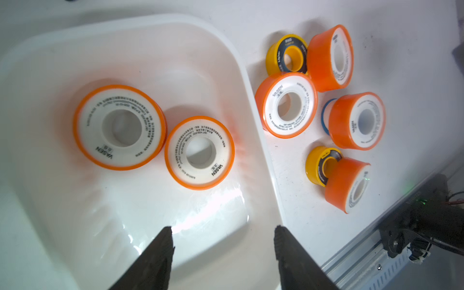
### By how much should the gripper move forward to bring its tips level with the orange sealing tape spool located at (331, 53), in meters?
about 0.148 meters

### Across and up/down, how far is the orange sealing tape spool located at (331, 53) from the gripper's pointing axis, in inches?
right: 4.6 inches, up: 3.5 inches

